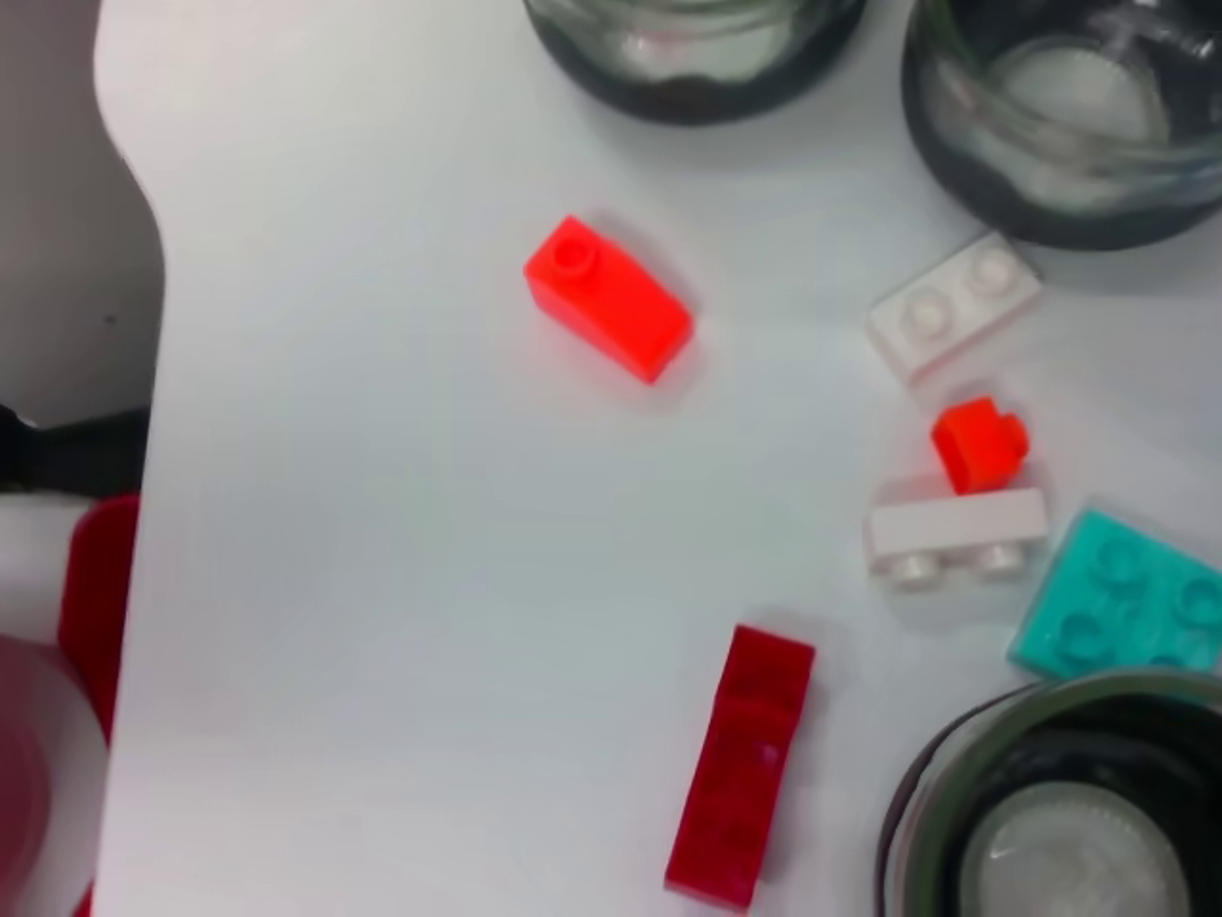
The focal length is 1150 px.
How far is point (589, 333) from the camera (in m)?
0.247
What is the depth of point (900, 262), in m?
0.250
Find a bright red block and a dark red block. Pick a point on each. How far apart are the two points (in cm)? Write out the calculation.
Bright red block: pixel (611, 297), depth ≈ 24.2 cm
Dark red block: pixel (741, 791), depth ≈ 21.6 cm
Offset across the image ≈ 9.9 cm
Depth offset = 24.2 - 21.6 = 2.6 cm
Straight-line distance = √(offset across the image² + depth offset²) = √(9.9² + 2.6²) = 10.2 cm
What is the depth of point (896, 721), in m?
0.225
